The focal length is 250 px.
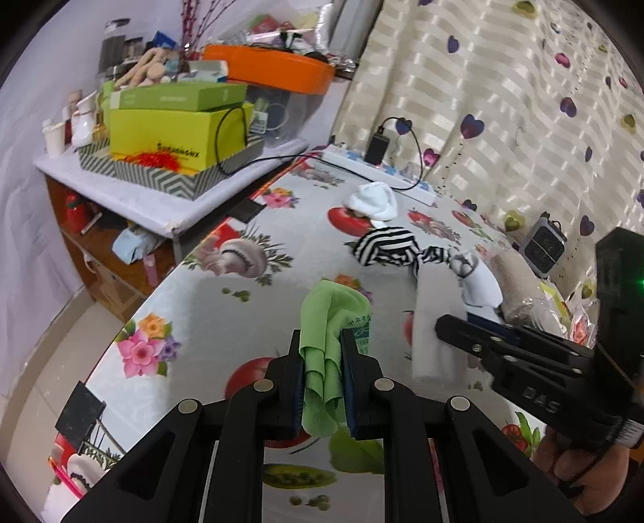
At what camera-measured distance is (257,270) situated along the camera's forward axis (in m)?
0.225

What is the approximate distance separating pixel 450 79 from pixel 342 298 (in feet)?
1.942

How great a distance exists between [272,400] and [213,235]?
0.690ft

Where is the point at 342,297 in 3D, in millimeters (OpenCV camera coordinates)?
(11, 13, 131)

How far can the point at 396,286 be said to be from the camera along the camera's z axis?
26.4 centimetres

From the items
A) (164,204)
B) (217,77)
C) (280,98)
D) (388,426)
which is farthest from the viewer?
(280,98)

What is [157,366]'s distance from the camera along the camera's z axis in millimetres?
137

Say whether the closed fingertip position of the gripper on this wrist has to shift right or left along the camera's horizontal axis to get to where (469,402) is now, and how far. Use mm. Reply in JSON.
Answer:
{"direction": "right", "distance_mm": 49}

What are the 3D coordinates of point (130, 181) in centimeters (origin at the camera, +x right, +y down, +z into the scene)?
(-28.6, -13.7, 27.0)

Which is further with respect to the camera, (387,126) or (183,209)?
(387,126)

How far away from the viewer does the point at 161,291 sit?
177 mm

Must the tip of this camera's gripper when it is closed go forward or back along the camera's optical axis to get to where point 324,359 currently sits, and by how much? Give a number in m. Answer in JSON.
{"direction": "back", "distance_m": 0.034}

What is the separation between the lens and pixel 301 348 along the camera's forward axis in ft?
0.320

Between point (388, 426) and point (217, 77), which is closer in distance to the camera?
point (388, 426)

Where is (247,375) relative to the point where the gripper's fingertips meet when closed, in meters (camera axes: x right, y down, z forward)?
(-0.051, 0.036, 0.026)

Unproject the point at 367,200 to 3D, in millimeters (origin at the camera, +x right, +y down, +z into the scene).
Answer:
(62, -100, 326)

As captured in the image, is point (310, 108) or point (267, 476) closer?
point (267, 476)

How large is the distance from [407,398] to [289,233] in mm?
232

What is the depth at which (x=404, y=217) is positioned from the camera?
0.392 metres

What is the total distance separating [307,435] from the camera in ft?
0.451

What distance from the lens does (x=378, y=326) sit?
0.718 ft

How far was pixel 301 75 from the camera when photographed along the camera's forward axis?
35.1 centimetres

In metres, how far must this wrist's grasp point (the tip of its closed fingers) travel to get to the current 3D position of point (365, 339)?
0.025

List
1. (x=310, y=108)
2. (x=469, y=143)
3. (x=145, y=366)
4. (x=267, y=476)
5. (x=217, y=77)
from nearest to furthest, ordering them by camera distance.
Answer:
(x=267, y=476) → (x=145, y=366) → (x=217, y=77) → (x=469, y=143) → (x=310, y=108)

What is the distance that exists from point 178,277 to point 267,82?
1.326ft

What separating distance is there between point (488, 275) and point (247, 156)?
1.336 ft

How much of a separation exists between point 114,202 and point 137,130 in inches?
6.11
